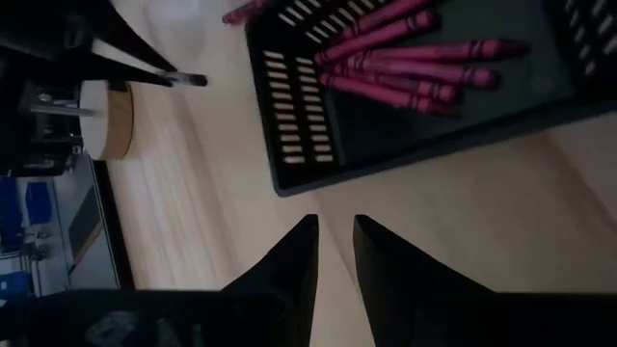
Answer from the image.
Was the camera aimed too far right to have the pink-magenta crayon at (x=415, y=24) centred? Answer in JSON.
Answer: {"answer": "no"}
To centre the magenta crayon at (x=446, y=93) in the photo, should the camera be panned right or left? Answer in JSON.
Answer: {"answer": "right"}
